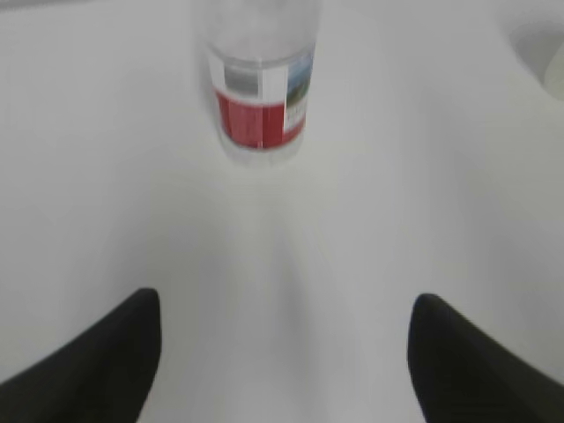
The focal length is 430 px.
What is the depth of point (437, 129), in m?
0.349
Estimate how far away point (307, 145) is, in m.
0.339
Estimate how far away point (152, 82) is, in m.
0.364
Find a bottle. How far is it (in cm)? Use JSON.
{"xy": [259, 41], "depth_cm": 22.6}
